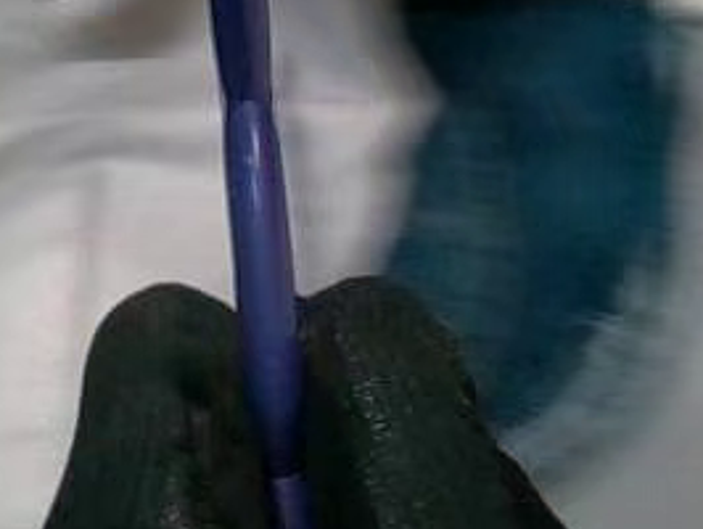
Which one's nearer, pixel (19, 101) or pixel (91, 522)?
pixel (91, 522)
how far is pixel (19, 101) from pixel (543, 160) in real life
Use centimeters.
around 16.0 centimetres
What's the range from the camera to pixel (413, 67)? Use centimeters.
around 37.9 centimetres
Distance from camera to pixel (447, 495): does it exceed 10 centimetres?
no
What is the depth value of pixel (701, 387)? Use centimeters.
around 27.4 centimetres
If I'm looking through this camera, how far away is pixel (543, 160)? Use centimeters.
around 34.1 centimetres
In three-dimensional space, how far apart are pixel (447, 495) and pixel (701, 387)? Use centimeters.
around 22.2 centimetres
